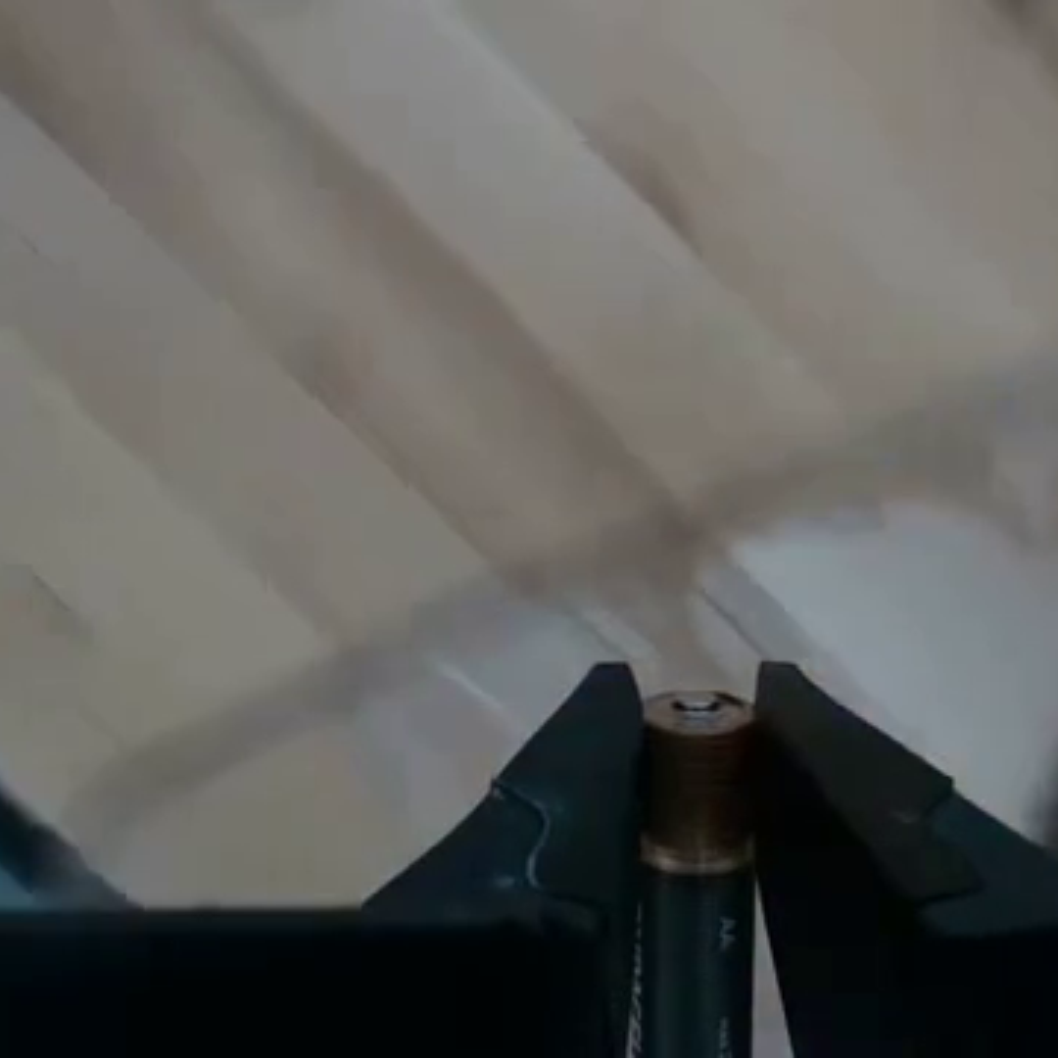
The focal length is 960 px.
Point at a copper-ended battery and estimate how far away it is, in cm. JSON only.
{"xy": [697, 721], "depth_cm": 9.4}
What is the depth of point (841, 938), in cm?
7.3
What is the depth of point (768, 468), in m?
0.243
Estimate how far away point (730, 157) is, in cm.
23.0
